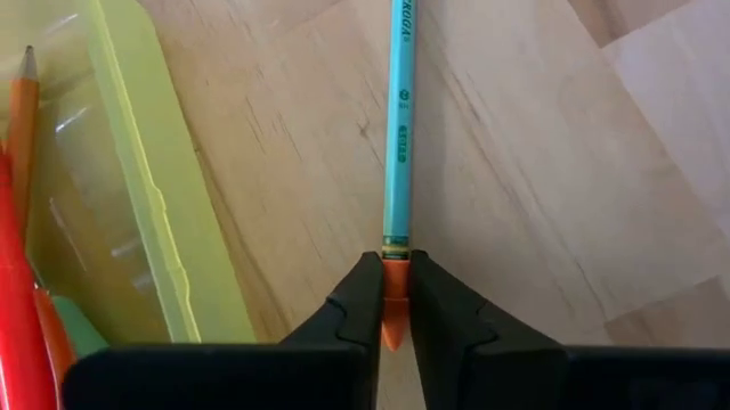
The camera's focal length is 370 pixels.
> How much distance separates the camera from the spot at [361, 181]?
Roughly 3.9 in
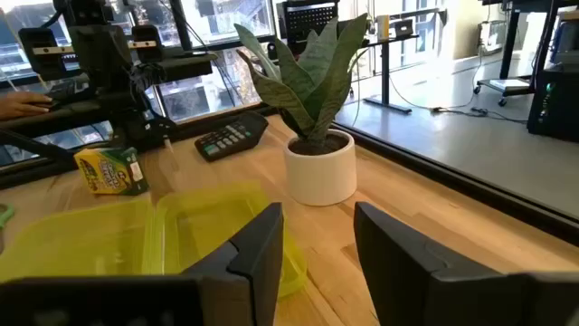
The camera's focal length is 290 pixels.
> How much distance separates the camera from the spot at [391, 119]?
Roughly 123.4 in
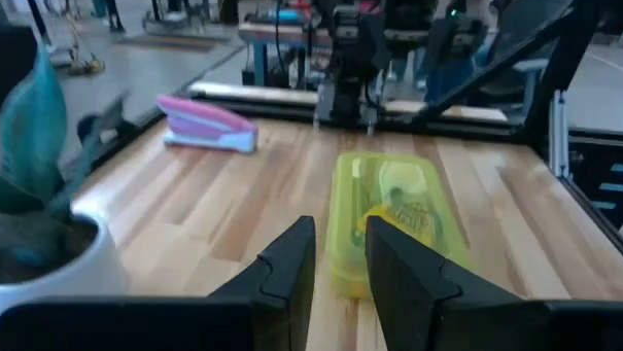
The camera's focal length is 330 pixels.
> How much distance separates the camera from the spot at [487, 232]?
Roughly 16.4 in
